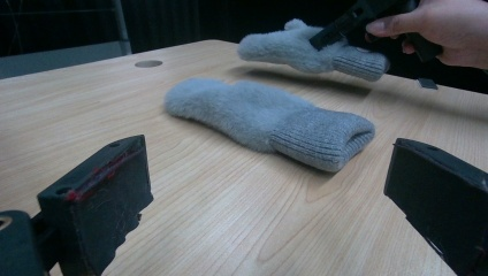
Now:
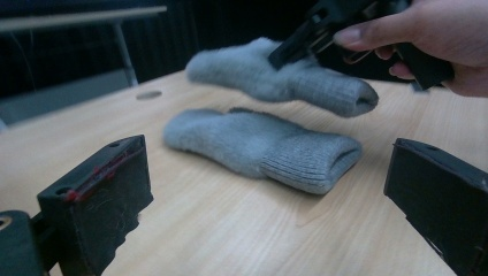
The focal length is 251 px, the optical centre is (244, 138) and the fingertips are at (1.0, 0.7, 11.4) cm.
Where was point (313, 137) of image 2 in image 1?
[328, 113]
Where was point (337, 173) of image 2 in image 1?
[350, 152]
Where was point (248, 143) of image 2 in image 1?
[258, 115]
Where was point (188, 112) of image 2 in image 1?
[193, 80]
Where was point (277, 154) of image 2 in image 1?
[290, 128]
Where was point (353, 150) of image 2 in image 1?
[367, 132]
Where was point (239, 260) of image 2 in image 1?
[246, 230]
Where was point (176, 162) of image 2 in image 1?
[178, 129]
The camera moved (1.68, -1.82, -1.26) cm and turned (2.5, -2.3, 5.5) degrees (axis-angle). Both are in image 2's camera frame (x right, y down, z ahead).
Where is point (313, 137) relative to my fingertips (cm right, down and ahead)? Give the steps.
Match in image 1: (328, 113)
Lens distortion: small
Corrected for the turn = (328, 113) rotated by (-2.5, 2.3, -5.5) degrees = (337, 115)
Shift in x = 337 - 313 = 24 px
Pixels from centre = 337 - 244 = 93 px
Depth = (focal length · move right - pixels from centre · move ahead) / shift = (251 · 1.68 - 93 · (-1.26)) / 24 = (421.68 - (-117.18)) / 24 = 538.86 / 24 = 22.5 cm
Right of the camera = (x - centre x) · depth / focal length = (313 - 244) · 22.5 / 251 = 6.2 cm
Down from the camera = (y - centre y) · depth / focal length = (137 - 138) · 22.5 / 251 = -0.1 cm
Offset = (right, down, depth) - fingertips = (6.2, -0.1, 22.5) - (1.0, 0.7, 11.4) = (5.2, -0.8, 11.1) cm
If I closed now, would that point be between the fingertips? no
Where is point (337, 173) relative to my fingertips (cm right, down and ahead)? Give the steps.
Match in image 1: (350, 152)
Lens distortion: small
Corrected for the turn = (350, 152) rotated by (-2.5, 2.3, -5.5) degrees = (364, 152)
Shift in x = 364 - 337 = 27 px
Pixels from centre = 364 - 244 = 120 px
Depth = (focal length · move right - pixels from centre · move ahead) / shift = (251 · 1.68 - 120 · (-1.26)) / 27 = (421.68 - (-151.2)) / 27 = 572.88 / 27 = 21.2 cm
Right of the camera ≈ 8.0 cm
Down from the camera ≈ 3.0 cm
Offset = (right, down, depth) - fingertips = (8.0, 3.0, 21.2) - (1.0, 0.7, 11.4) = (7.0, 2.3, 9.8) cm
If I closed now, would that point be between the fingertips? no
